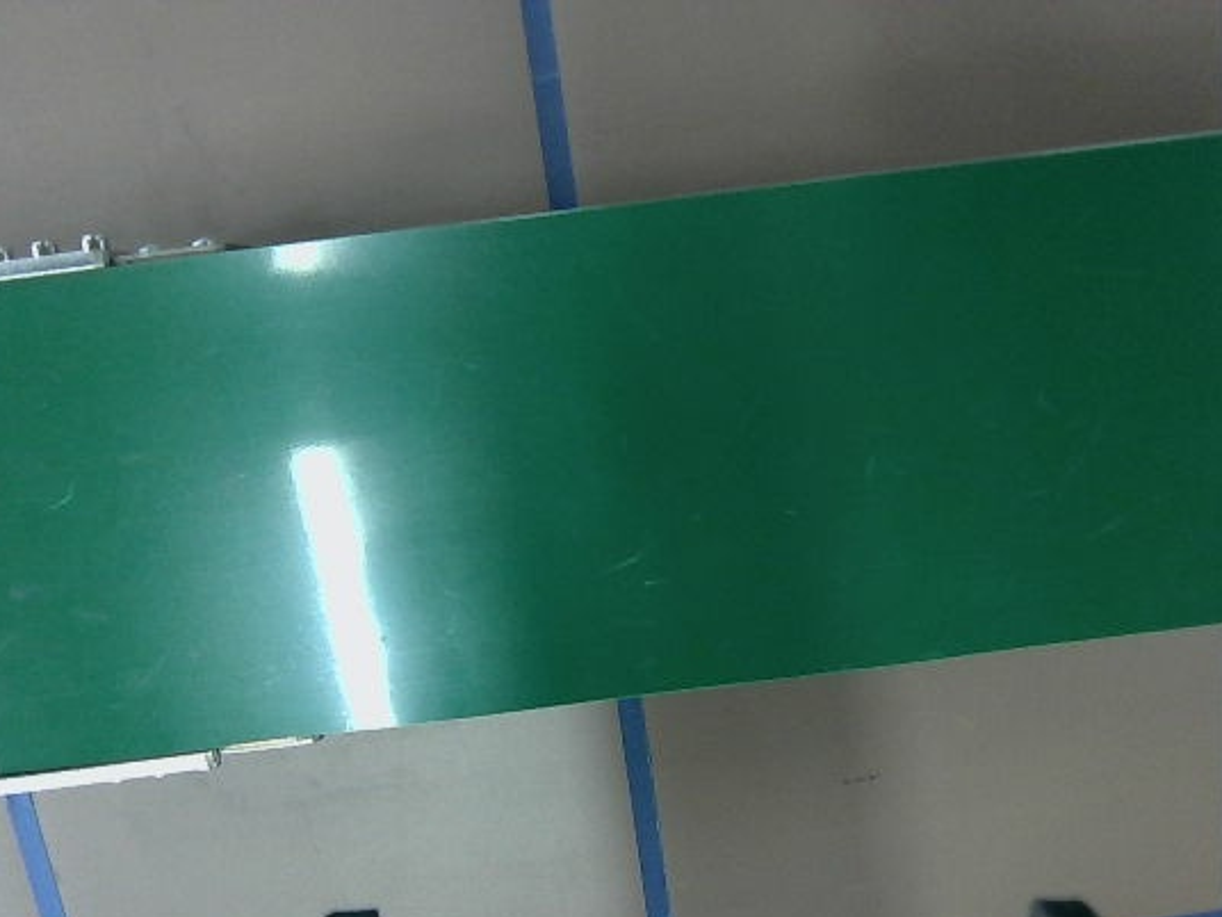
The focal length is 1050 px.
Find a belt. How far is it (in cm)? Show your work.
Pixel: (609, 457)
Edges: (601, 209), (662, 691)
Size in pixels = sqrt((662 - 601)^2 + (691 - 209)^2) = 486 px
Real size ≈ 14.9 cm
Distance = focal length * real size / size in pixels = 1050 * 14.9 / 486 = 32.2 cm
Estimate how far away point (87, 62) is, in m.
0.355
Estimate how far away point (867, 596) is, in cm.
33.5
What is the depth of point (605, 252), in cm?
31.1
